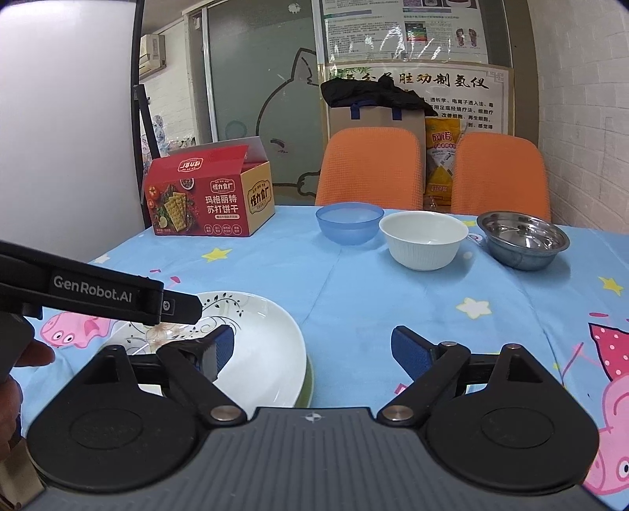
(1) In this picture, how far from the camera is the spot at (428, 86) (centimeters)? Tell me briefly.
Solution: Measured from the camera, the spot at (428, 86) is 113.3 cm away.
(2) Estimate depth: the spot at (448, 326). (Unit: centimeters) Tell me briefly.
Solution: The camera is separated from the spot at (448, 326) by 25.2 cm.
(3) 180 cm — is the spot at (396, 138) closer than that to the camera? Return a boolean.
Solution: true
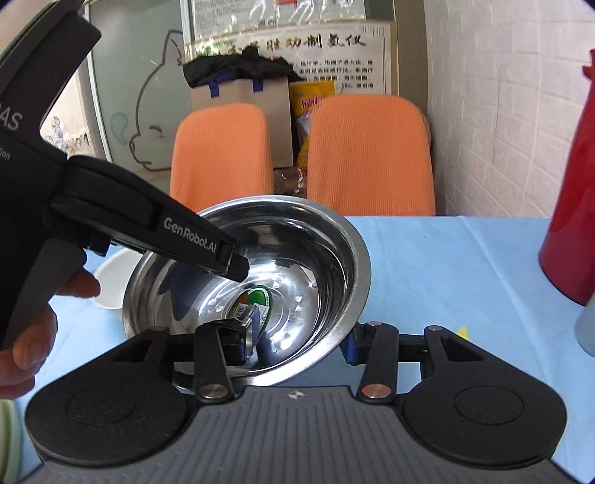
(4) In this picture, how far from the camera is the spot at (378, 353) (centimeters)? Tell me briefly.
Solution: Measured from the camera, the spot at (378, 353) is 7.5 cm away.
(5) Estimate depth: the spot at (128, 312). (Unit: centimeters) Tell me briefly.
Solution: The camera is separated from the spot at (128, 312) by 11.9 cm.
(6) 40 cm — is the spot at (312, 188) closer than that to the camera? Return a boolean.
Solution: false
